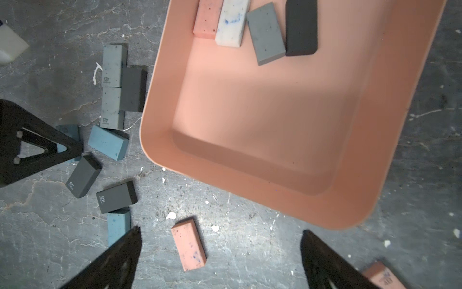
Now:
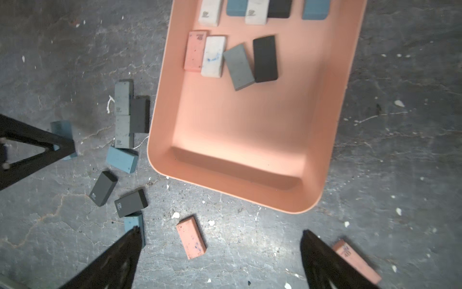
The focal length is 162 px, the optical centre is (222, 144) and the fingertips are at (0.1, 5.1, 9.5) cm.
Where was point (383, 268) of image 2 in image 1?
out of view
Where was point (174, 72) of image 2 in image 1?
[180, 34]
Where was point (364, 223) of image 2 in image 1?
[410, 244]
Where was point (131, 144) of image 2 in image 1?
[120, 125]
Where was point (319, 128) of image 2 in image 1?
[367, 120]
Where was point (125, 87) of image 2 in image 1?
[116, 51]
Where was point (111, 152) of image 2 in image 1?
[95, 133]
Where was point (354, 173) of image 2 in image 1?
[402, 180]
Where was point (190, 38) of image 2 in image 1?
out of view
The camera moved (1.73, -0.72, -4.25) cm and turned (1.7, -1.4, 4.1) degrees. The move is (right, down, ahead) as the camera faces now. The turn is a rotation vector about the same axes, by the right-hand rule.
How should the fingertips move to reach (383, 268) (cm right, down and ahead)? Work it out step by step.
Same point in image 1: out of view, so can't triangulate
Estimated depth ≈ 17.7 cm
Right of the camera ≈ 17.6 cm
Down from the camera ≈ 12.5 cm
Offset = (right, down, depth) − fingertips = (17.6, 12.5, 17.7) − (0.1, 5.1, 9.5) = (17.5, 7.4, 8.2) cm
Between the fingers? no
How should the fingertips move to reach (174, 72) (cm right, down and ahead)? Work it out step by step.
Same point in image 1: (180, 34)
Lens distortion: small
Without the rotation = (180, 34) rotated by (-1.7, 1.4, -4.1) degrees = (178, 45)
Parallax in y = 45 − 72 = -27 px
Pixels from centre = 45 − 144 = -99 px
Depth = (focal length × move down − pixels from centre × move ahead) ÷ parallax = (162 × (-0.72) − (-99) × (-4.25)) ÷ (-27) = (-116.64 − 420.75) ÷ (-27) = -537.39 ÷ (-27) = 19.9 cm
Right of the camera ≈ -6.0 cm
Down from the camera ≈ -8.3 cm
Offset = (right, down, depth) − fingertips = (-6.0, -8.3, 19.9) − (0.1, 5.1, 9.5) = (-6.1, -13.4, 10.4) cm
Between the fingers? no
